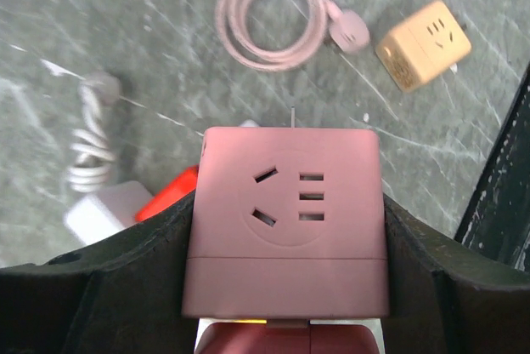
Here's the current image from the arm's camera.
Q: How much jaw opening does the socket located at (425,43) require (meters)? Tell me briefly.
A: 0.073 meters, roughly.
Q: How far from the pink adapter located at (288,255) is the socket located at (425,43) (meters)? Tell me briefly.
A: I get 0.262 meters.
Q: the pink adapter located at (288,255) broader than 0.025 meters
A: yes
